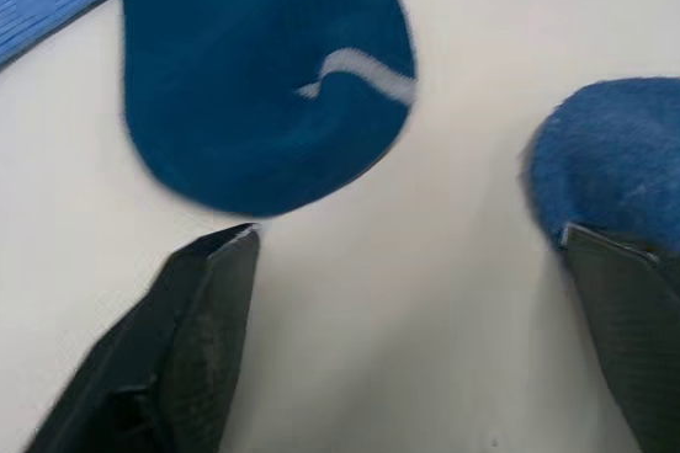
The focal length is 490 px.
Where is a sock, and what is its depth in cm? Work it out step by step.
Pixel: (270, 62)
Edges: (126, 60), (409, 42)
Size in the image = sqrt((409 - 126)^2 + (60 - 42)^2) = 284 px
Real size ≈ 7.5 cm
Distance from the camera = focal length * real size / size in the image = 490 * 7.5 / 284 = 12.9 cm
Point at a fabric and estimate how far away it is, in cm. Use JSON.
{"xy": [654, 160], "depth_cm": 9.8}
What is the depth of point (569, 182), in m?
0.106
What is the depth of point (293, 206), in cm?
10.6
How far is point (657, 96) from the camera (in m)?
0.117
